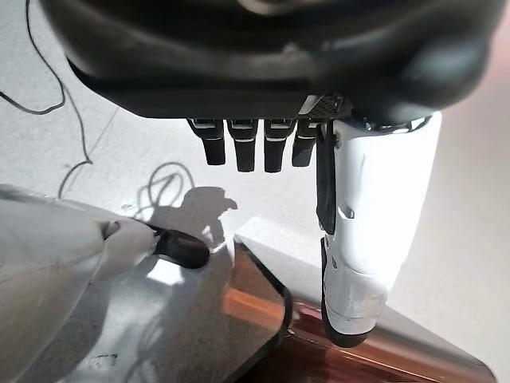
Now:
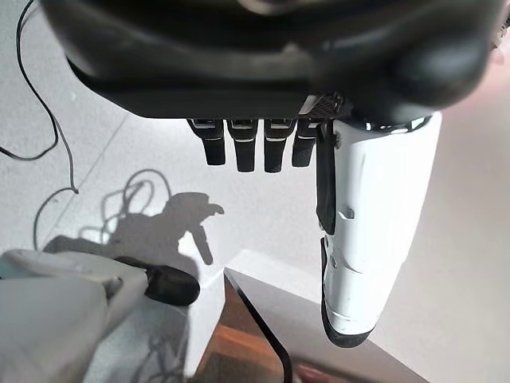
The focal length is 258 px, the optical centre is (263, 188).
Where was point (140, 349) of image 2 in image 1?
[154, 308]
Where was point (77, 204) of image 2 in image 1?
[89, 170]
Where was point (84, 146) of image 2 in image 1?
[93, 113]
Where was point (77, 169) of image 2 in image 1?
[88, 136]
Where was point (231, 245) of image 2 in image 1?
[240, 212]
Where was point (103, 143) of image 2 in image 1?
[111, 110]
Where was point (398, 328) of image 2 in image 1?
[413, 298]
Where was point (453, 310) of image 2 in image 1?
[474, 283]
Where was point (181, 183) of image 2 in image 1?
[189, 150]
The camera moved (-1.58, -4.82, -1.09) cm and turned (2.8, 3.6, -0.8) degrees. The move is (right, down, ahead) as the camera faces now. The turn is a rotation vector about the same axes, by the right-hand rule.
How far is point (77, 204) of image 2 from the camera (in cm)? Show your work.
In image 1: (89, 170)
Lens distortion: small
With the camera's turn undone = (89, 170) rotated by (-2.8, -3.6, 0.8) degrees = (65, 179)
Disparity in y = 179 - 204 = -25 px
Pixels from centre = 179 - 188 = -9 px
Depth = (focal length * move down - pixels from centre * move ahead) / disparity = (258 * (-4.82) - (-9) * (-1.09)) / (-25) = (-1243.56 - 9.81) / (-25) = -1253.37 / (-25) = 50.1 cm
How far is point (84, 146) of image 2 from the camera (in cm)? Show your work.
In image 1: (93, 113)
Lens distortion: small
With the camera's turn undone = (93, 113) rotated by (-2.8, -3.6, 0.8) degrees = (72, 121)
Disparity in y = 121 - 146 = -25 px
Pixels from centre = 121 - 188 = -67 px
Depth = (focal length * move down - pixels from centre * move ahead) / disparity = (258 * (-4.82) - (-67) * (-1.09)) / (-25) = (-1243.56 - 73.03) / (-25) = -1316.59 / (-25) = 52.7 cm
